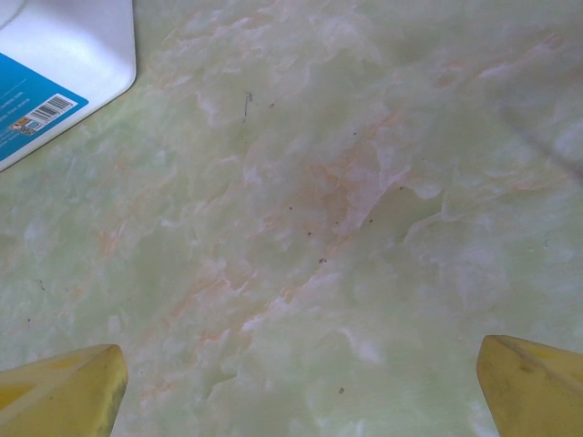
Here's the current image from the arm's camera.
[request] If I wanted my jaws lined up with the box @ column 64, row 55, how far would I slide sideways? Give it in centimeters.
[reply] Left by 18.6 centimeters.
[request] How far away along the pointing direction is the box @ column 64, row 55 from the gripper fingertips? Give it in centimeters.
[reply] Roughly 24.0 centimeters.
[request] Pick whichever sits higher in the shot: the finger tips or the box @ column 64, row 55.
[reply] The box @ column 64, row 55.
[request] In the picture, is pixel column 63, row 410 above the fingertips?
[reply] No.
